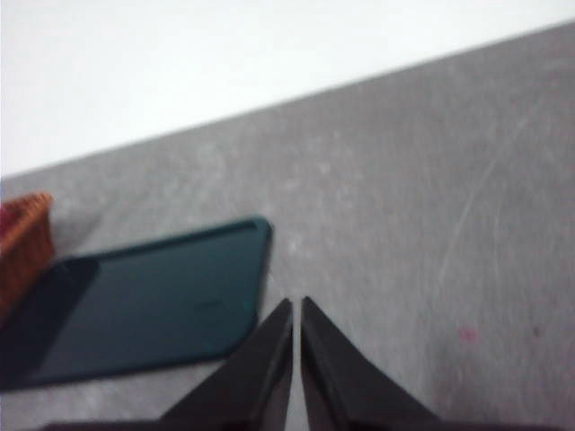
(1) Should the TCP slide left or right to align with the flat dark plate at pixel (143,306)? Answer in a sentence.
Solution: Horizontally, the flat dark plate at pixel (143,306) is offset from the gripper to the left.
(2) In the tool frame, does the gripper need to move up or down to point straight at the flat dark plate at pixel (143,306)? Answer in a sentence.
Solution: In the gripper's frame, pointing straight at the flat dark plate at pixel (143,306) requires the gripper to move down.
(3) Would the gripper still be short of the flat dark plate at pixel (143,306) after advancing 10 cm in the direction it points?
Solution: yes
